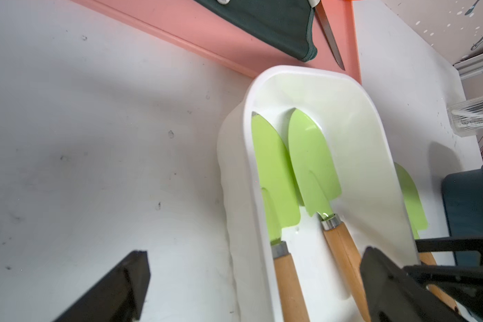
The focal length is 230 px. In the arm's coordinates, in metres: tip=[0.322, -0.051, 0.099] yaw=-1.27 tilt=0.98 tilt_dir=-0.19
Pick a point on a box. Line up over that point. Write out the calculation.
Box: pixel (316, 82)
Spot straight below the gripper: (184, 242)
Error right in the image ≈ 0.078 m
Error up in the image ≈ 0.114 m
Image right, in the arm's axes = (cos(yaw), sin(yaw)) = (cos(-1.27), sin(-1.27)) = (0.296, -0.955)
Image up, in the arm's axes = (-sin(yaw), cos(yaw)) = (0.955, 0.296)
Move = error right × image right + error up × image up = 0.078 × (0.296, -0.955) + 0.114 × (0.955, 0.296) = (0.132, -0.041) m
New position = tip + move = (0.322, -0.051) + (0.132, -0.041) = (0.454, -0.092) m
Distance to move = √(0.132² + (-0.041)²) = 0.138 m
Already lined up (within 0.02 m)? 0.138 ≥ 0.02, so no
